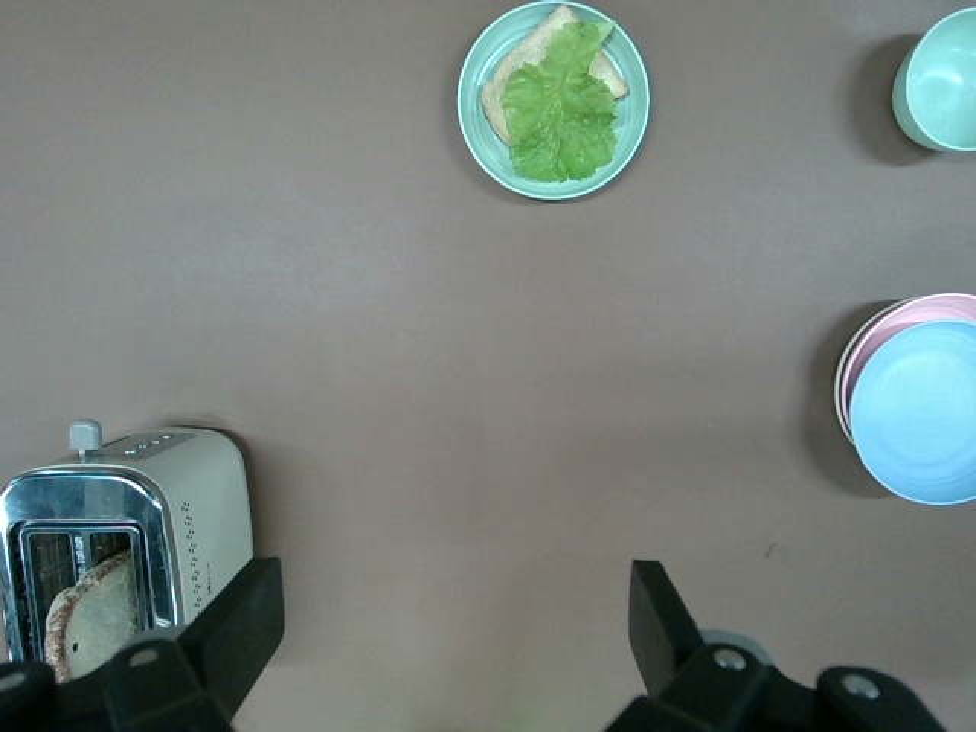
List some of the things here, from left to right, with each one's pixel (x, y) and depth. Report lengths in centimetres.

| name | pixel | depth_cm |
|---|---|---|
| bread slice | [87, 622] | 47.9 |
| silver toaster | [174, 499] | 52.0 |
| mint green plate | [499, 38] | 61.4 |
| bread slice | [532, 49] | 60.8 |
| green lettuce leaf | [560, 118] | 61.0 |
| pink plate | [906, 313] | 64.0 |
| blue plate | [914, 401] | 65.3 |
| mint green cup | [934, 90] | 62.3 |

